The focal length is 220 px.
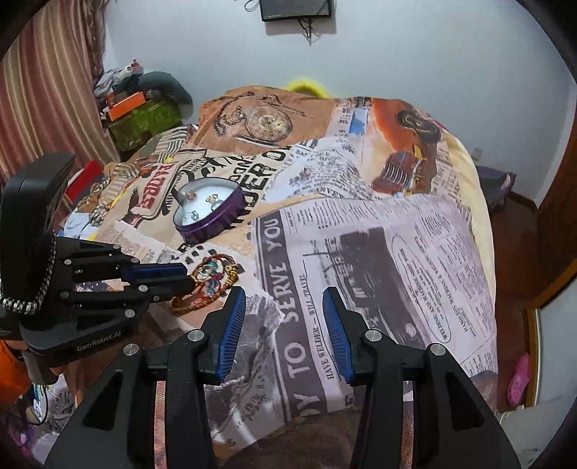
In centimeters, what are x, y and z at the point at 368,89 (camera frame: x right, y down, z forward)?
(52.4, -89.2, 103.7)

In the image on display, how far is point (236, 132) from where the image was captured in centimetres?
53.7

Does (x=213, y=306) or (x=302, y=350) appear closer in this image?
(x=302, y=350)

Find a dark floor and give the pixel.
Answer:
(515, 224)

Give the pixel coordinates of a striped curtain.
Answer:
(47,90)

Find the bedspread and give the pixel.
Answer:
(360, 224)

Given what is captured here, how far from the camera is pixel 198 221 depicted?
25.6cm

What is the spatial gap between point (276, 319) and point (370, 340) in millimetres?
105

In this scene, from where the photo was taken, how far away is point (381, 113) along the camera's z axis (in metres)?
0.556

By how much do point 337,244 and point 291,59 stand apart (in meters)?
1.350

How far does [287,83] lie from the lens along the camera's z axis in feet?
3.821

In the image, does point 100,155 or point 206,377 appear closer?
point 206,377

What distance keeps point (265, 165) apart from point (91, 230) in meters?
0.693

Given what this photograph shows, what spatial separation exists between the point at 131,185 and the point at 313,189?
14.81 inches

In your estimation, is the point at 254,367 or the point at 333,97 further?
the point at 333,97

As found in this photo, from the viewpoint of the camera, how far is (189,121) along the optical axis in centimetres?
157.1

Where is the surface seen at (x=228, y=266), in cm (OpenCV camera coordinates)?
(-5.0, 2.7, 20.9)

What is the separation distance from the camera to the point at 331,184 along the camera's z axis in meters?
0.276

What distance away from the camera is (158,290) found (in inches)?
5.73

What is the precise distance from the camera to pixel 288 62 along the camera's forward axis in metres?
1.049
